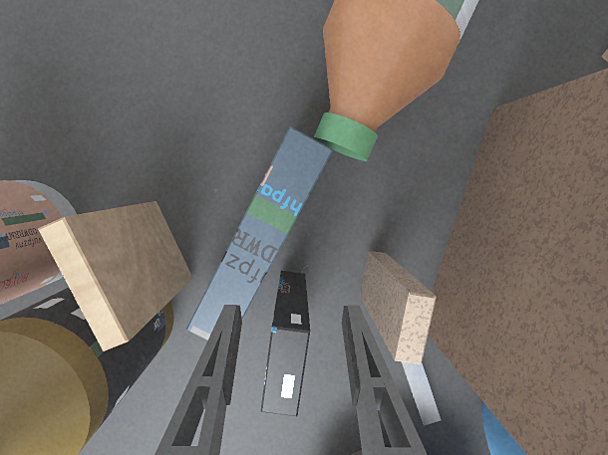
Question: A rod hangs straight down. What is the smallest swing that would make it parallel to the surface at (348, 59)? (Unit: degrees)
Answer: 43

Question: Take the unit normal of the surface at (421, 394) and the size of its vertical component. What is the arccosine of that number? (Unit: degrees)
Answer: 0

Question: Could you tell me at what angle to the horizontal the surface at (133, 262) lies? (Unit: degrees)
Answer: 90

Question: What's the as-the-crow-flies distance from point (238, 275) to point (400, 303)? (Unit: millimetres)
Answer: 80

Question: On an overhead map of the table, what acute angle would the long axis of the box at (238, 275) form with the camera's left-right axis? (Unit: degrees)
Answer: 62

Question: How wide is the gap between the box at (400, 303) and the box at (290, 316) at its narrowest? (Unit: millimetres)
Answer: 37

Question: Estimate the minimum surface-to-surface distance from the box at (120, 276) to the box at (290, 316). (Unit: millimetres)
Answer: 55

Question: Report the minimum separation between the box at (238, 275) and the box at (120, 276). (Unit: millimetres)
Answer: 14

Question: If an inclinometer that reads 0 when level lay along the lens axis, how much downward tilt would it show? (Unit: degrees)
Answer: 82

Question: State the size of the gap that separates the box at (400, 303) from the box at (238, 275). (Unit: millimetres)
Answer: 52

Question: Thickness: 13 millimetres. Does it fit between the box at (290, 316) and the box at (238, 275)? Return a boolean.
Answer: False

